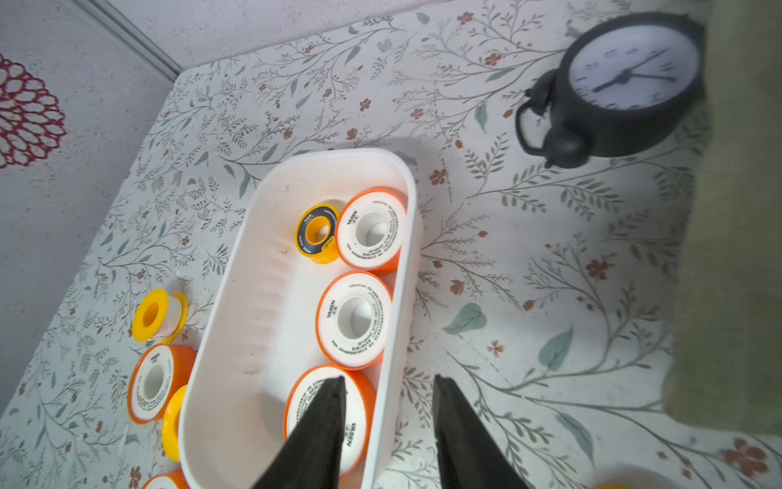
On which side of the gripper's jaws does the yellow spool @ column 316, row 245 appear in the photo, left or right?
left
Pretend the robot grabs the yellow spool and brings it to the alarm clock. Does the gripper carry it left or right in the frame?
right
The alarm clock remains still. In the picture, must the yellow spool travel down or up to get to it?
up
